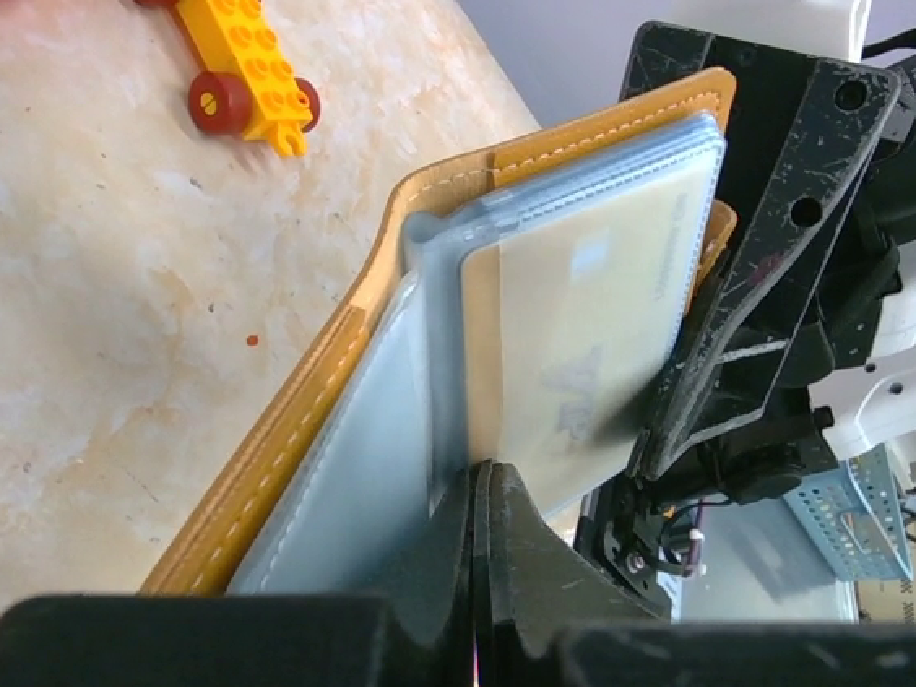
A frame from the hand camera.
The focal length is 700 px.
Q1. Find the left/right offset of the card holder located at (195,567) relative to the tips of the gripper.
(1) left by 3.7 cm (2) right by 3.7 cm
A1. 1

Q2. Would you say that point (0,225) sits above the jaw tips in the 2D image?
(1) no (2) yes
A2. 2

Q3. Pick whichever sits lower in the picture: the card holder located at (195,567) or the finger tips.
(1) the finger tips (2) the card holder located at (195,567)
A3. 2

